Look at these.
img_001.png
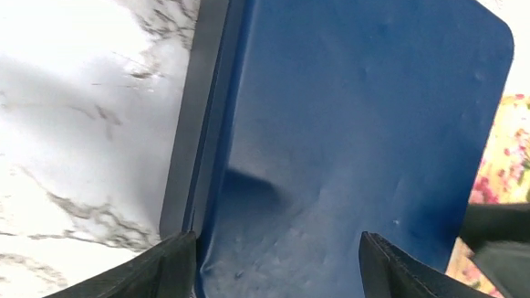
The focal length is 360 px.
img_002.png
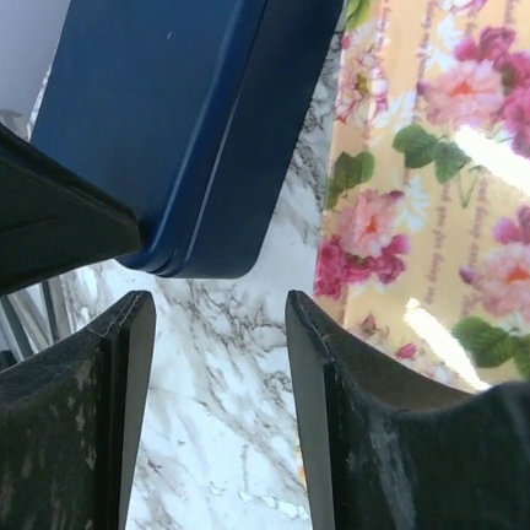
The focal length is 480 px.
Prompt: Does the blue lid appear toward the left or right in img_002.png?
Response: left

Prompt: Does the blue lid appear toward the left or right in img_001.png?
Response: right

